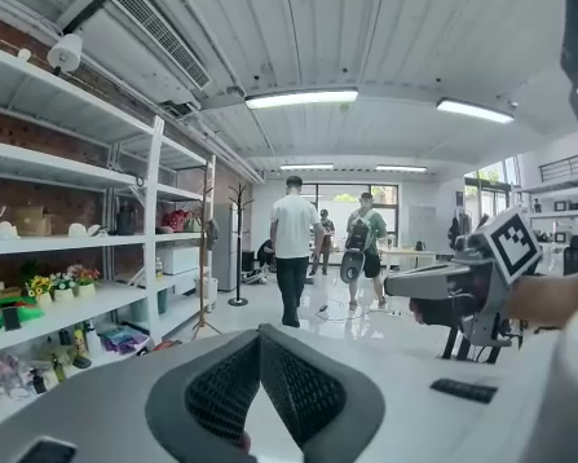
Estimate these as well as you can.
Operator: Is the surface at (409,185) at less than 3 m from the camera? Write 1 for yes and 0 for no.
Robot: 0
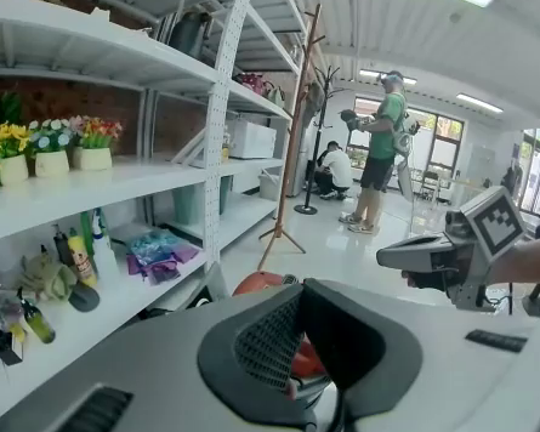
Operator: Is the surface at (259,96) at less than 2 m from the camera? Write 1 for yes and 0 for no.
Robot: 1
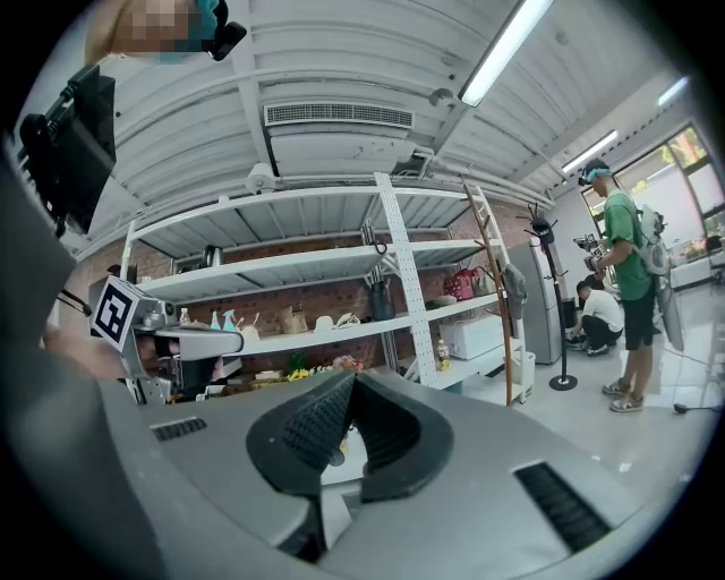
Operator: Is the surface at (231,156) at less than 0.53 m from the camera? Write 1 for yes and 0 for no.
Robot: 0
